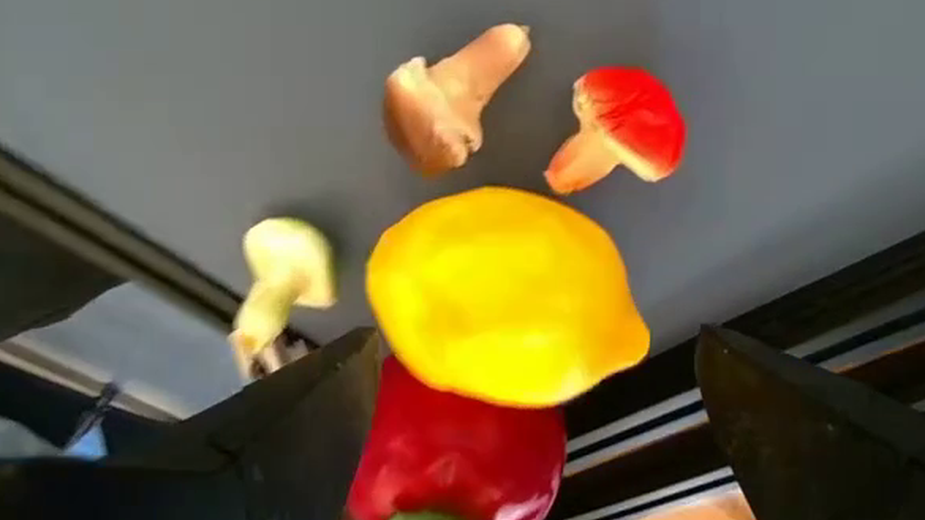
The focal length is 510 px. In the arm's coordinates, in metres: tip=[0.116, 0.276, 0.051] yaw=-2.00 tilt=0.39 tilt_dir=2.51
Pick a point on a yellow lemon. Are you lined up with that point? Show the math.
Yellow lemon: pixel (502, 296)
Where the gripper would land: (547, 343)
Gap right in the picture ≈ -0.010 m
Gap up in the picture ≈ 0.005 m
Picture right, in the arm's axes = (cos(yaw), sin(yaw)) = (cos(-2.00), sin(-2.00)) = (-0.416, -0.909)
Picture up, in the arm's axes = (-sin(yaw), cos(yaw)) = (0.909, -0.416)
Move = gap right × picture right + gap up × picture up = -0.010 × (-0.416, -0.909) + 0.005 × (0.909, -0.416) = (0.009, 0.007) m
Goal = tip + move = (0.116, 0.276) + (0.009, 0.007) = (0.125, 0.283) m
Length of the move = √(0.009² + 0.007²) = 0.011 m
Lined up (within 0.02 m)? 0.011 < 0.02, so yes
